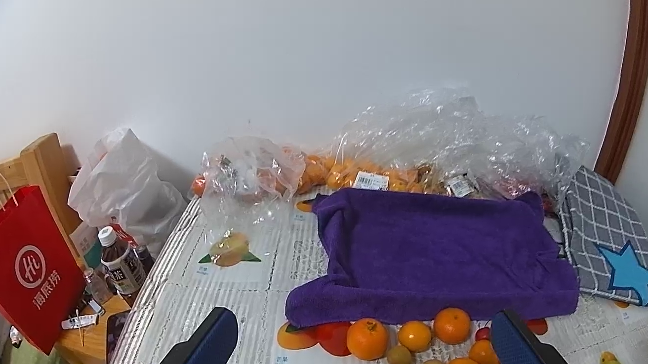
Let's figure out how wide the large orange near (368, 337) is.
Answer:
~4.0 cm
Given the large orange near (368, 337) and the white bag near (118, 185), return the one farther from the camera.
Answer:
the white bag
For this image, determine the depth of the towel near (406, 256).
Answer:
~41.0 cm
